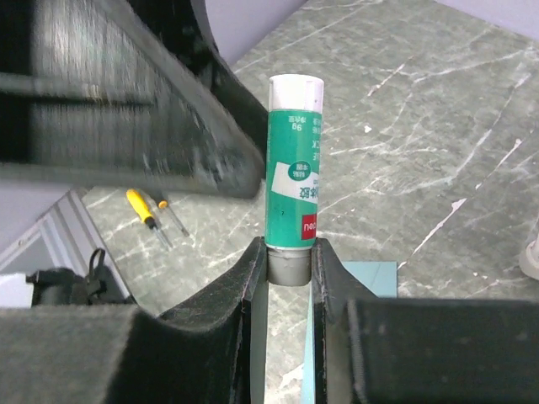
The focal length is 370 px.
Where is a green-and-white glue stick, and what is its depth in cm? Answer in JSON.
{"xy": [296, 88], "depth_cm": 12.3}
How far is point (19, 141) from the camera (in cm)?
9.6
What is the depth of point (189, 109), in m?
0.092
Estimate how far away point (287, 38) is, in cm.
70.9
